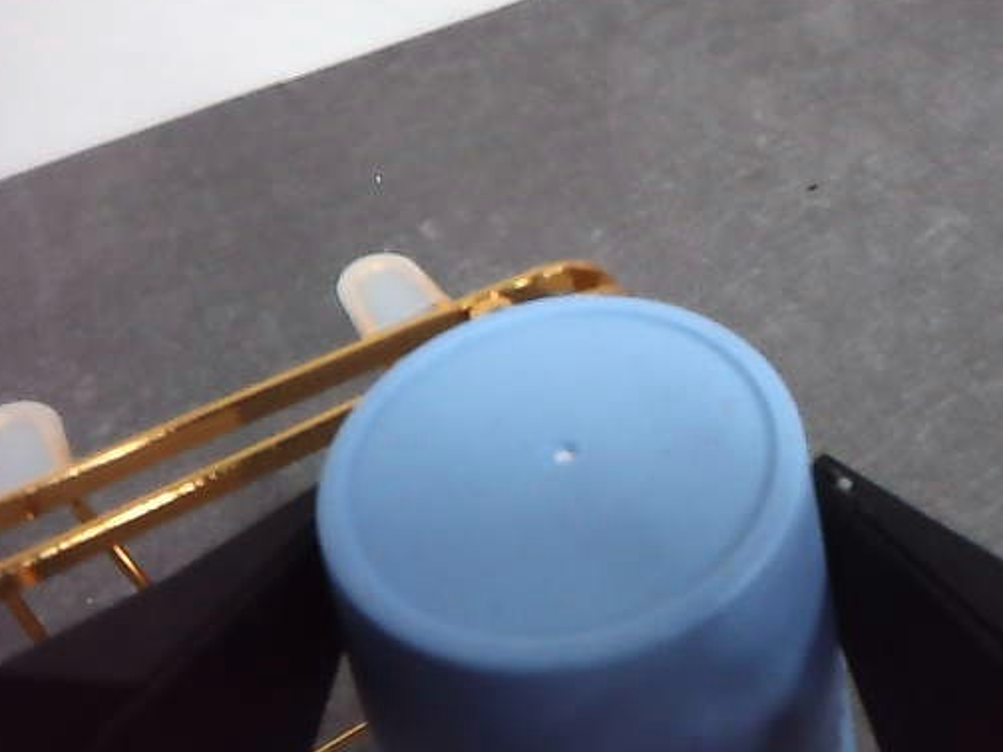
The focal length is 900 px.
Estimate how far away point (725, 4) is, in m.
0.599
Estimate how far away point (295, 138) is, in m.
0.519
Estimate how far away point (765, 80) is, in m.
0.529
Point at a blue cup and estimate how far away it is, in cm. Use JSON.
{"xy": [572, 546], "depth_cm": 9.2}
